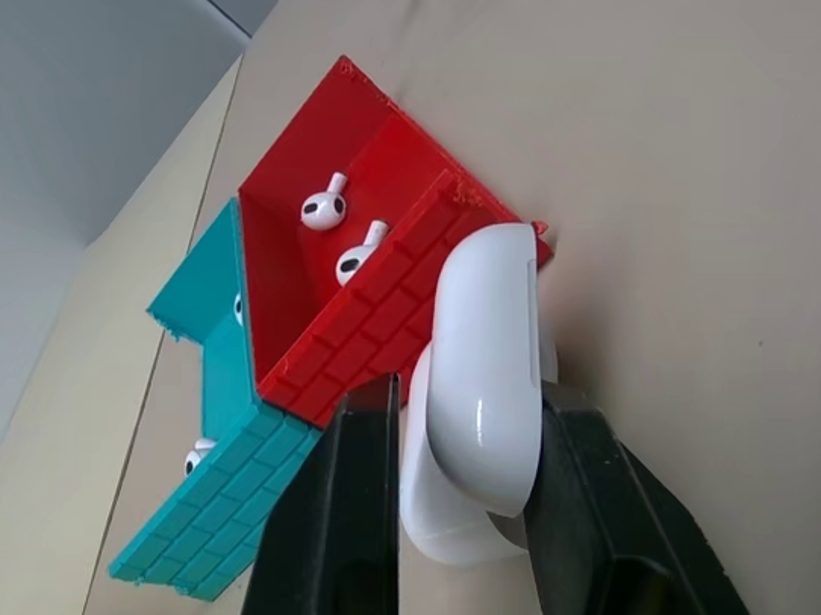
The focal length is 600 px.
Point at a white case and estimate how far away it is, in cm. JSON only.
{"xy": [476, 387], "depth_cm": 7.7}
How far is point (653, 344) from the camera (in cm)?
10.3
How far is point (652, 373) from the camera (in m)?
0.10
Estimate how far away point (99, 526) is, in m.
0.27
